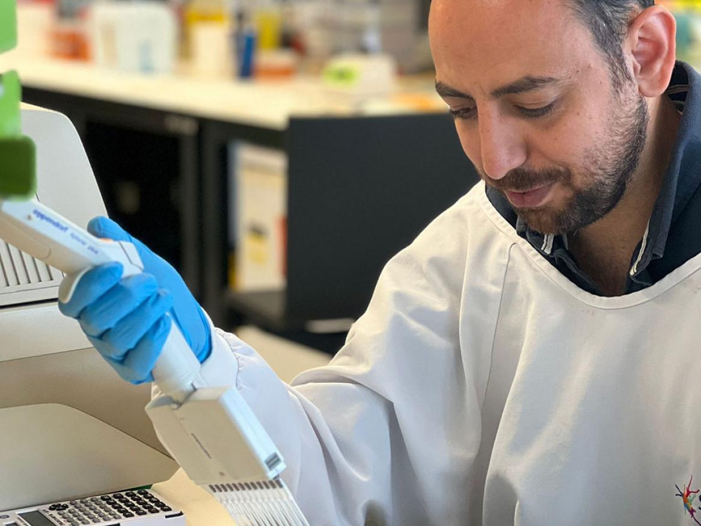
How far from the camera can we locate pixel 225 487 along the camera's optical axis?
898 millimetres

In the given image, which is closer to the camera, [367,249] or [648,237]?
[648,237]

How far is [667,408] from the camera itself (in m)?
1.07

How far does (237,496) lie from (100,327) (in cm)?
19

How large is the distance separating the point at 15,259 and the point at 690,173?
2.18ft

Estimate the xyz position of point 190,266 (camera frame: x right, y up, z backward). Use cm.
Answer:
(-44, -1, -295)

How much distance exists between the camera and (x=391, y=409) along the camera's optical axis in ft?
3.97

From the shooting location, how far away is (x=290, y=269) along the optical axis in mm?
2215

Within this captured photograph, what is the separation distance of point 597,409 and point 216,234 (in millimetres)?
1884

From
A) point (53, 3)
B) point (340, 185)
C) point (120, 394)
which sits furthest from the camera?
point (53, 3)

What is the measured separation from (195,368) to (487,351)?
1.41ft

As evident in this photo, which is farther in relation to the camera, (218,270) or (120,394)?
(218,270)

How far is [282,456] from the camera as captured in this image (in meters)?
1.06

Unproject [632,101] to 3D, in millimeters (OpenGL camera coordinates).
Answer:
(290, 166, -1099)

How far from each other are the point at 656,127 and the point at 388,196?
113 cm

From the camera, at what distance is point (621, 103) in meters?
1.09

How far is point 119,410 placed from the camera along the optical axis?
104 centimetres

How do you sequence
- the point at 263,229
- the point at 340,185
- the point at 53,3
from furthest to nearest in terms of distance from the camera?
1. the point at 53,3
2. the point at 263,229
3. the point at 340,185

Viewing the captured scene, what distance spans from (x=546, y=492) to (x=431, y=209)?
123 cm

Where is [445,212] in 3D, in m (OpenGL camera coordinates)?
(0.12, 0.06, -1.30)

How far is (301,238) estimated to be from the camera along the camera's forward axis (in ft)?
7.20

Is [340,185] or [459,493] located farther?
[340,185]

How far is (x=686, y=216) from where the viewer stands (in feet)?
3.52
